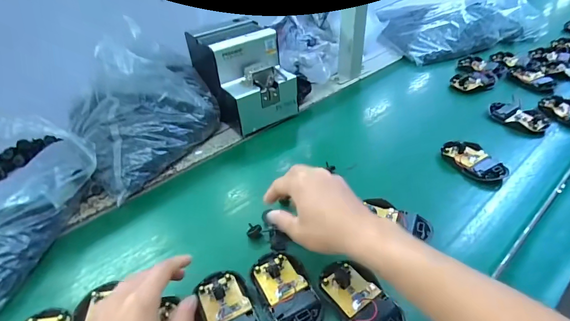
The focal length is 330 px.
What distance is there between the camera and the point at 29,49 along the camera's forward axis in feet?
2.862

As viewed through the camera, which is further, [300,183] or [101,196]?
[101,196]

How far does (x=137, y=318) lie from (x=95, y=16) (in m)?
1.001

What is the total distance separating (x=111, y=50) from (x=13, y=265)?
1.010ft

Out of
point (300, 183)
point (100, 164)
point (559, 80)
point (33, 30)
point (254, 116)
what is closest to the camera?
point (300, 183)

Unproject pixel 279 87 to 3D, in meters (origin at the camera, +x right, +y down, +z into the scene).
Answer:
(-0.009, -0.129, 0.571)

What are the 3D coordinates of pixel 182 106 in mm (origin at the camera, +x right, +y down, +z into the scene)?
(-169, -89, 536)

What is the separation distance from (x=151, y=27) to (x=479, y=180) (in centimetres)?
106.6

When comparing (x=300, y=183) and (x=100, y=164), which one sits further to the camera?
(x=100, y=164)

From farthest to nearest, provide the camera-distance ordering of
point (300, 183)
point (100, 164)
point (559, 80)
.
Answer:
point (559, 80) > point (100, 164) > point (300, 183)

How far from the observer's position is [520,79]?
67.2 cm

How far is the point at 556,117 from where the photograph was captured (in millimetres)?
569

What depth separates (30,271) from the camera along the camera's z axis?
391 mm

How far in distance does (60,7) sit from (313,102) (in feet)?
2.494

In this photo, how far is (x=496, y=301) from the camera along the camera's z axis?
235 mm

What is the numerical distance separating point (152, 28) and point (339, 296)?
1076 mm

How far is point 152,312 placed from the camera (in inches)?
10.32

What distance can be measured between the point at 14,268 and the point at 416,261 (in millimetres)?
435

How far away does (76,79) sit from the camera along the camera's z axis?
3.242ft

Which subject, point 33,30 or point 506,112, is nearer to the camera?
point 506,112

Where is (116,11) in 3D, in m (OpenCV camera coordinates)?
(-0.514, -0.453, 0.990)

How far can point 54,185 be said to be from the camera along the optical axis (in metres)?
0.436

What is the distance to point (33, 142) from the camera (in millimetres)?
578
